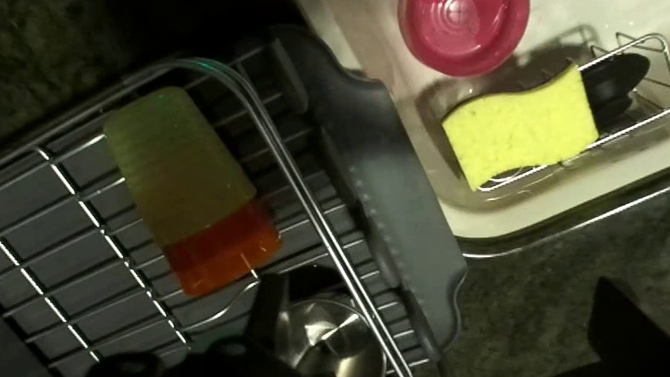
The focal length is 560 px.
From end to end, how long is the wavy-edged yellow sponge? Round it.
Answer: 11 centimetres
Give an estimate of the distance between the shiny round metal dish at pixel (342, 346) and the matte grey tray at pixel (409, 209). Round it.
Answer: 12 centimetres
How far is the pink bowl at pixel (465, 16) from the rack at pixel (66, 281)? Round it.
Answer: 46 centimetres
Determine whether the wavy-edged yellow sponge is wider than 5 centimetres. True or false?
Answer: True
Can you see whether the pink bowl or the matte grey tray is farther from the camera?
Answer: The pink bowl
